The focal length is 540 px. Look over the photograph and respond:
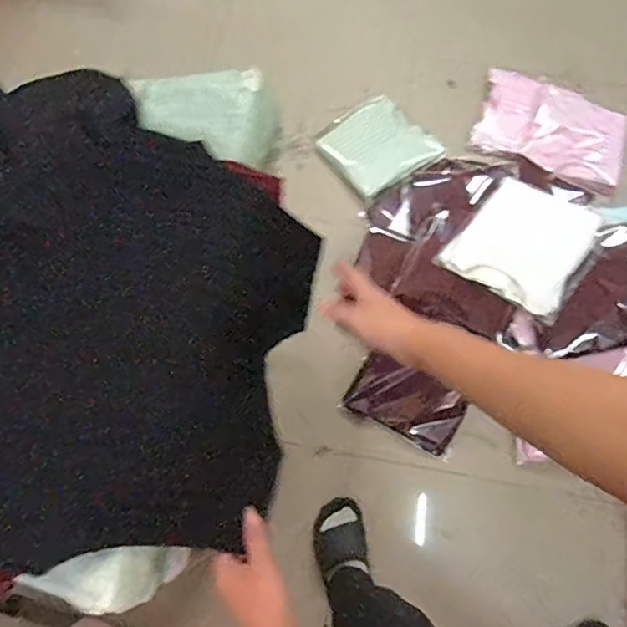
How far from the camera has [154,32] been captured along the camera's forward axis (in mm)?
1811

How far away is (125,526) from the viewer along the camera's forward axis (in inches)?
20.14

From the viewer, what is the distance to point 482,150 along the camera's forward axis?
1.510 meters

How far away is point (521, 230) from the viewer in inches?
48.79

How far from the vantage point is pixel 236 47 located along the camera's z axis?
204.1 centimetres

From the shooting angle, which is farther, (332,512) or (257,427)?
(332,512)

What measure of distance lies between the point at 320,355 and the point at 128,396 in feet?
2.543

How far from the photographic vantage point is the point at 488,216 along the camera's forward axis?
4.157 ft

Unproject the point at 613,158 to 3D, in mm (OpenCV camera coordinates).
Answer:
(820, -424, 1484)

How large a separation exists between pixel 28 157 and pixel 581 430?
2.181 feet

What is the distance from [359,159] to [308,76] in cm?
78.3

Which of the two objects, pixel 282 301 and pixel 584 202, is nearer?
pixel 282 301

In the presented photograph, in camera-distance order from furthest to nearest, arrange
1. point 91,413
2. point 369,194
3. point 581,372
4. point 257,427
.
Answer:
point 369,194 → point 257,427 → point 91,413 → point 581,372

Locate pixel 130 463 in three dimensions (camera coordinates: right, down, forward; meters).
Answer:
(-0.182, 0.149, 0.539)

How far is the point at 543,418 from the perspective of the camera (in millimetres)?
417

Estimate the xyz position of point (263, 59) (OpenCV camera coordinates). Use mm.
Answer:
(-191, -973, 2081)

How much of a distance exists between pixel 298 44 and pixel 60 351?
1.798 metres

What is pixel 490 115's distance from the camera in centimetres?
147.5

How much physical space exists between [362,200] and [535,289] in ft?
1.698

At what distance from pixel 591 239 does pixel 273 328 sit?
906 millimetres

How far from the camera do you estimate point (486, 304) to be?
48.41 inches

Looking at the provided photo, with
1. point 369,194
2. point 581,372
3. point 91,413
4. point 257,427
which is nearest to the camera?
point 581,372

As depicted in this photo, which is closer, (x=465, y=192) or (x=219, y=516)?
(x=219, y=516)
